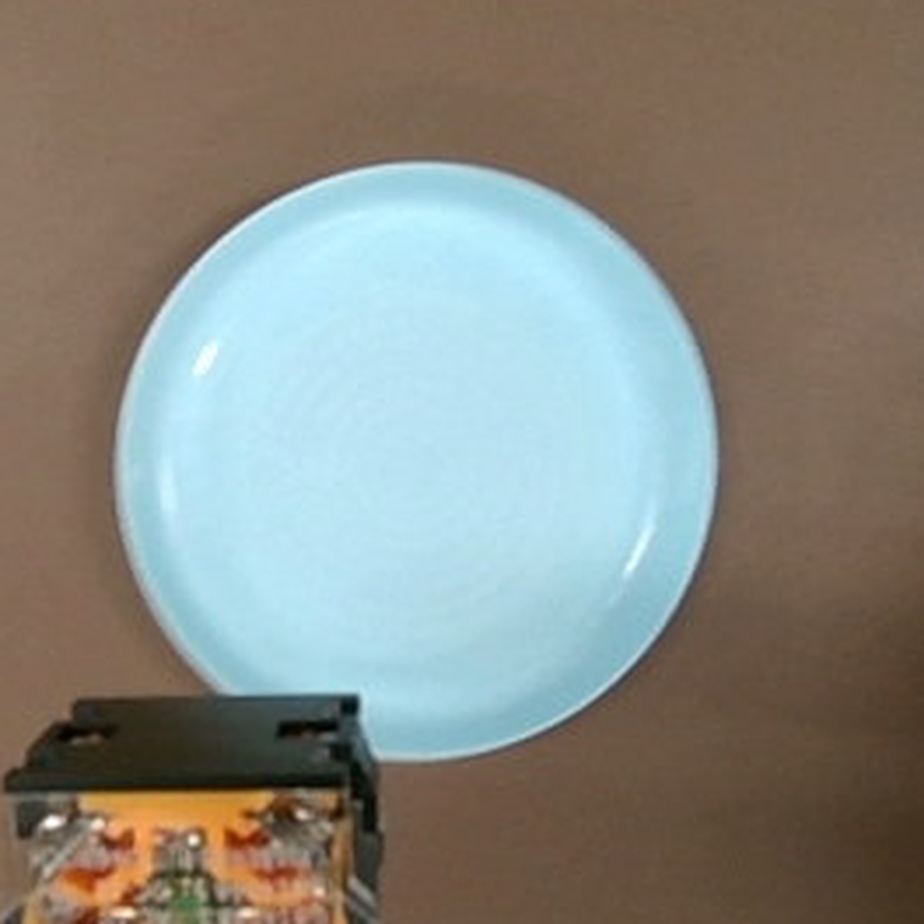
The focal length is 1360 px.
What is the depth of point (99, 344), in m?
0.437
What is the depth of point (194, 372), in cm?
43.1
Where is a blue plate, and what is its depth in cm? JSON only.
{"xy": [414, 456], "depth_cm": 43.6}
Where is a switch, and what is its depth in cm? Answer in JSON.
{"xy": [194, 890], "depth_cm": 13.0}
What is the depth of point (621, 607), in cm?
43.6
